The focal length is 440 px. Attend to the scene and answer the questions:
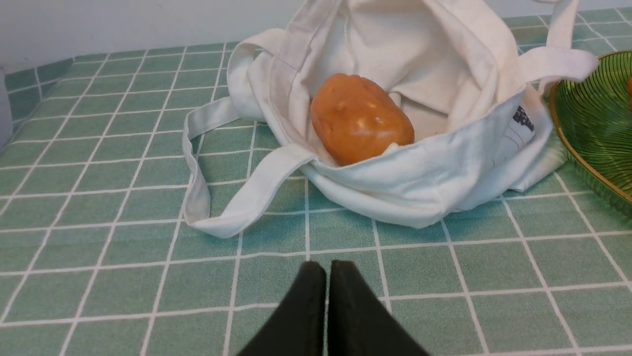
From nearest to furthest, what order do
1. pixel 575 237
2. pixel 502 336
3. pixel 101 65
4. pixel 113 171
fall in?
pixel 502 336
pixel 575 237
pixel 113 171
pixel 101 65

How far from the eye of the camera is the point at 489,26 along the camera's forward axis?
0.318 metres

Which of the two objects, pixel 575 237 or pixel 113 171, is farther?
pixel 113 171

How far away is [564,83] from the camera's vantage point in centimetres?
36.6

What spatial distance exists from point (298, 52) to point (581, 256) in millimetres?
252

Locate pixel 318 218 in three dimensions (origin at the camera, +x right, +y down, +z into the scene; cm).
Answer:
(0.1, 2.5, 31.8)

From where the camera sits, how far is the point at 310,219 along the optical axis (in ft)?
1.039

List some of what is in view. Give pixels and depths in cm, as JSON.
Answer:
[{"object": "tablecloth", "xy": [99, 223], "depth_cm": 32.7}, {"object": "bag", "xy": [424, 173], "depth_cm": 26.5}]

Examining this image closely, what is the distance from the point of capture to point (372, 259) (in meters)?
0.288

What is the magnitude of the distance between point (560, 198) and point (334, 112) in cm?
17.2

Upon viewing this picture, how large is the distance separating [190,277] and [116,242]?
6.7 centimetres

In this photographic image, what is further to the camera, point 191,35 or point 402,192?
point 191,35

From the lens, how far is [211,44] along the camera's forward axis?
1.770 feet

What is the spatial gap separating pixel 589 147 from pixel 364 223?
194 millimetres

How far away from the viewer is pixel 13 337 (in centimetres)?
26.0

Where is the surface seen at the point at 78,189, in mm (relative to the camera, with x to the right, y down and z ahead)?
(-190, 5, 355)

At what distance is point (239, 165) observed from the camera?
14.41 inches

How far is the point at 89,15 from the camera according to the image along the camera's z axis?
504mm
